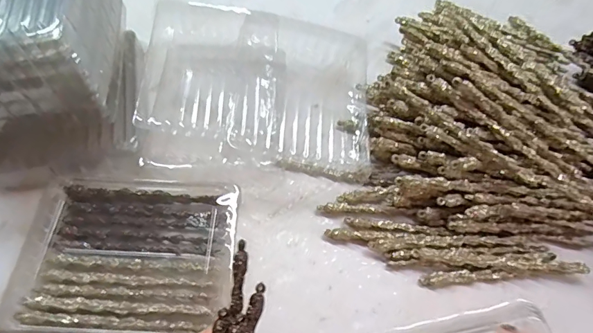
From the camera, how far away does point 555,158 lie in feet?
1.195

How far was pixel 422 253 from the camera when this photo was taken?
0.368 meters

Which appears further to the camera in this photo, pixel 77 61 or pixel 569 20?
pixel 569 20

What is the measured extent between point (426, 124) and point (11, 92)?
1.215ft

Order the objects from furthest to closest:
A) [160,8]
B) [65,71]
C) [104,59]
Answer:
[160,8]
[104,59]
[65,71]

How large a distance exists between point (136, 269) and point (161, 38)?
25.5 cm

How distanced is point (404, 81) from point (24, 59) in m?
0.334

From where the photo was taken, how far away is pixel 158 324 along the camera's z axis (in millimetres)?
318

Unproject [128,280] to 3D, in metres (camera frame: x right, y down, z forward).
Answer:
(-0.144, 0.097, 0.341)

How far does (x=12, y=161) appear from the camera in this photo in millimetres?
366

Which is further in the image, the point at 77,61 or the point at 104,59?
the point at 104,59

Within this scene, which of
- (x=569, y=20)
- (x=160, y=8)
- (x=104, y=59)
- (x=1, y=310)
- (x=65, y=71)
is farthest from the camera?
(x=569, y=20)

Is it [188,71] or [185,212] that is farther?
[188,71]

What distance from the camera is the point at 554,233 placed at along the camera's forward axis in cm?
39.7

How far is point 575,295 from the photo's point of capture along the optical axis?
0.375m

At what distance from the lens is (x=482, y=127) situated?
0.376 m

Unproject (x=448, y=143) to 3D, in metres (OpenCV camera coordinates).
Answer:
(0.137, -0.021, 0.375)

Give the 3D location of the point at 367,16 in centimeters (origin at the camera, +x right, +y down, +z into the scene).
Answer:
(9.7, -20.5, 56.1)

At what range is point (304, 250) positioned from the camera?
0.378 m

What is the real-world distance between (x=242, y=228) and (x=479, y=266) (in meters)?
0.217

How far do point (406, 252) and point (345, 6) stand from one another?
360 mm

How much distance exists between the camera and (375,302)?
14.06 inches

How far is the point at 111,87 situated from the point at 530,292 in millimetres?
440
